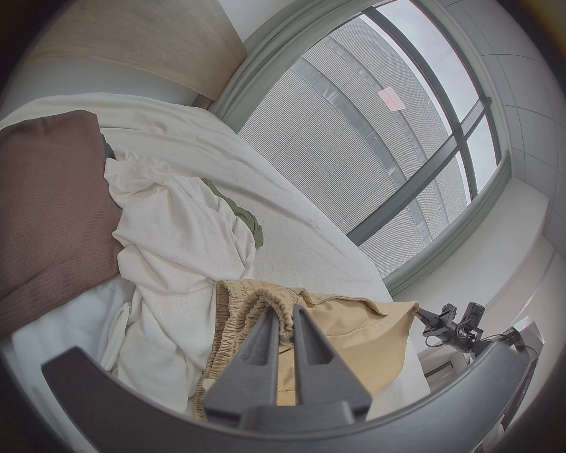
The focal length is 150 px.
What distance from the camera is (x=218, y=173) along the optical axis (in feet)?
1.19

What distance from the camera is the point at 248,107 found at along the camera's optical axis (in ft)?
2.67

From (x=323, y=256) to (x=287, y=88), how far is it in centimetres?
112.4

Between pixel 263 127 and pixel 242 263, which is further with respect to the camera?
pixel 263 127

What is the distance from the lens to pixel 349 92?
32.84 inches

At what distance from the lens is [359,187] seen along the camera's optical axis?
1.20 metres

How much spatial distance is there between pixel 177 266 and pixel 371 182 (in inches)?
55.98

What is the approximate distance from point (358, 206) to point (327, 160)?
0.50m

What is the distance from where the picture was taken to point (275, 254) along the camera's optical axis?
0.32 metres

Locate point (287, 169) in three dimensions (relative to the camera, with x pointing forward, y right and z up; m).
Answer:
(1.117, 0.029, 0.439)

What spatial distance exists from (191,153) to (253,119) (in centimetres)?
85.6

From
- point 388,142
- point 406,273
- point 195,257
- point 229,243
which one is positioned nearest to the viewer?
point 195,257

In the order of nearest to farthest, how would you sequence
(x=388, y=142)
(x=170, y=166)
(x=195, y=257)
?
1. (x=195, y=257)
2. (x=170, y=166)
3. (x=388, y=142)

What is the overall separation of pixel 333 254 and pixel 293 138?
87.2cm

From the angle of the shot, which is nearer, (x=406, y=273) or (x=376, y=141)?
(x=376, y=141)

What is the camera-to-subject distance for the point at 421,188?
102.4 centimetres

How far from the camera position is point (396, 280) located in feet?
4.55

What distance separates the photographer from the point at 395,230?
1.28 m

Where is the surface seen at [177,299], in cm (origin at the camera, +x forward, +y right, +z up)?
(9.8, -8.3, -5.8)

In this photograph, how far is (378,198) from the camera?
1242 millimetres

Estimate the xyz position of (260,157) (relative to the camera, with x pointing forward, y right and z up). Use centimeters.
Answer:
(86.5, -14.0, 42.1)

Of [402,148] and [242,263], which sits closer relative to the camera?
[242,263]

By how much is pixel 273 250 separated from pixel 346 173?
1.08m
